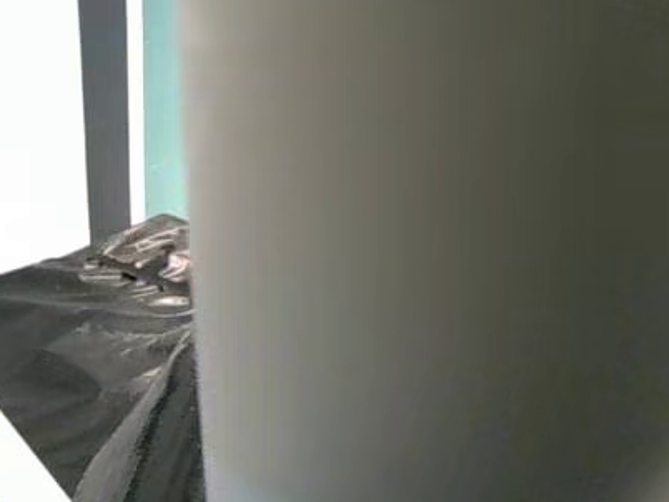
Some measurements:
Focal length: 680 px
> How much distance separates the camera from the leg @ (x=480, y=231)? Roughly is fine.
About 4cm from the camera.
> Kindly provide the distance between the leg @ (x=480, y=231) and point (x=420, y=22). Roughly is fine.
1cm or so.
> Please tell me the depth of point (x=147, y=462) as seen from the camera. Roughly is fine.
Estimated at 7cm.
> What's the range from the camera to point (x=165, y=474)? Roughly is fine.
I'd say 7cm.
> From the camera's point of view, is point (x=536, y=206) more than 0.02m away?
Yep
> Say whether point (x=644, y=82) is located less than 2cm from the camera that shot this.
Nope
